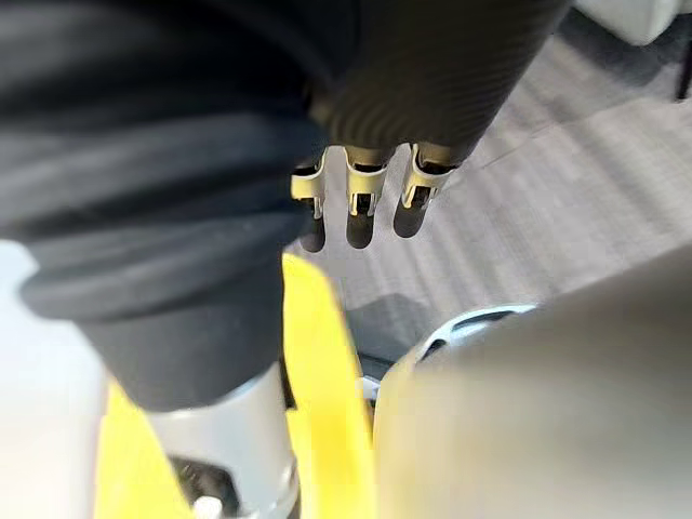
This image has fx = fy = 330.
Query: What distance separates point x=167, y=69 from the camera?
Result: 3.6 cm
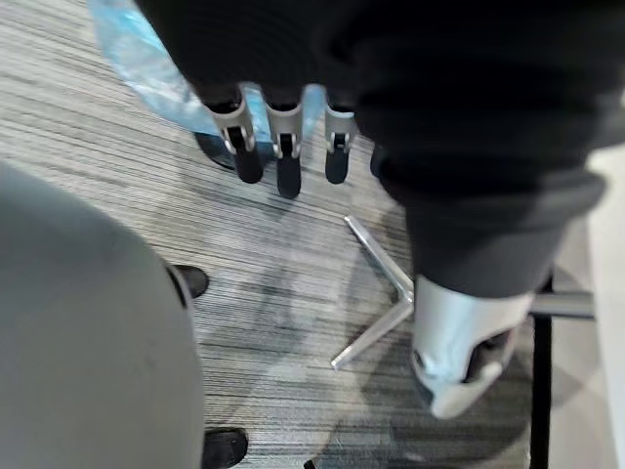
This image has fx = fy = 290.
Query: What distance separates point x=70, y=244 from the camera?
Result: 14.6 cm
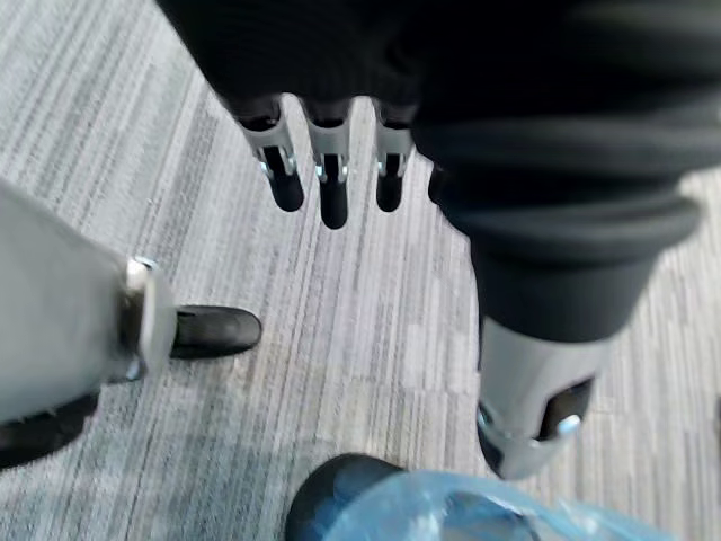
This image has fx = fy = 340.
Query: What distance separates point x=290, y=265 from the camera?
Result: 51.5 cm
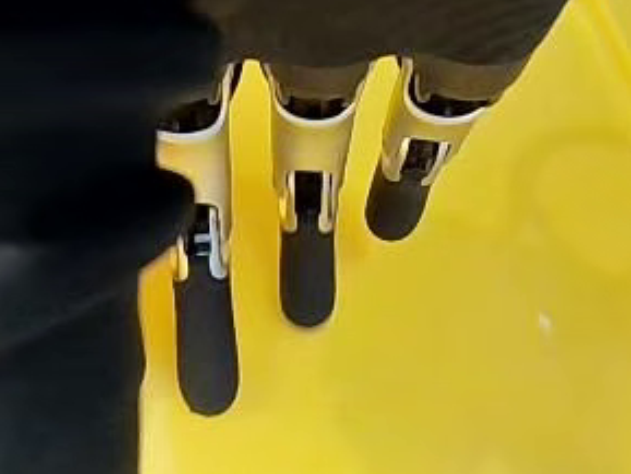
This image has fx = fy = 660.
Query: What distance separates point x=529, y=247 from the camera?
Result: 22.0 cm
